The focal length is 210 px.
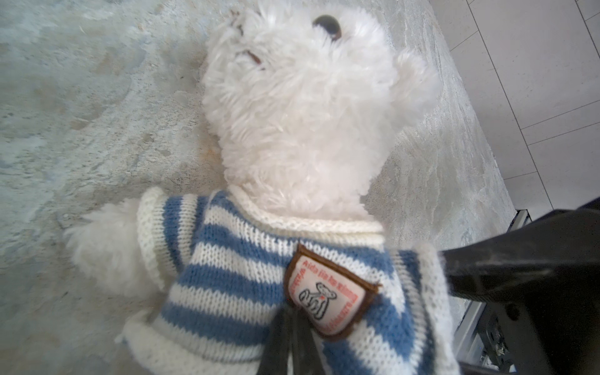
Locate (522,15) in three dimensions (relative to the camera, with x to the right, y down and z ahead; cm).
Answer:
(48.2, -35.6, 43.5)

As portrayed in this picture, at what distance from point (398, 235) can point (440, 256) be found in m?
0.168

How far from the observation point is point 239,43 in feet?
0.309

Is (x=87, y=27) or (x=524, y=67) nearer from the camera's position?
(x=87, y=27)

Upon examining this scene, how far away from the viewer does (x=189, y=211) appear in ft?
0.339

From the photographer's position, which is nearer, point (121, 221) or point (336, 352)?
point (336, 352)

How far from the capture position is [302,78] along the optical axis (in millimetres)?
94

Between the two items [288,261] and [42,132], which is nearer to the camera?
[288,261]

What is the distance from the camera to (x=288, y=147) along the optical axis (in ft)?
0.316

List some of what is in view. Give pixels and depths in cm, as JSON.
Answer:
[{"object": "striped shirt", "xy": [227, 279], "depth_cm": 8.5}]

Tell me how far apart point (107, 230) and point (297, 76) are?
0.110m

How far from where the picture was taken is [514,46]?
1.493 ft

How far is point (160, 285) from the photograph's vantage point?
0.334ft

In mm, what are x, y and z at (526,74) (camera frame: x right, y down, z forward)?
(511, -253, 453)

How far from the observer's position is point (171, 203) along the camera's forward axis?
104mm

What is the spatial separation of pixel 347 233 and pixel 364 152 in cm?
4.3

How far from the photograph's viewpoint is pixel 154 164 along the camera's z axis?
0.139 metres

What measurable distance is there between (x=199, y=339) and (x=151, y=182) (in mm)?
99
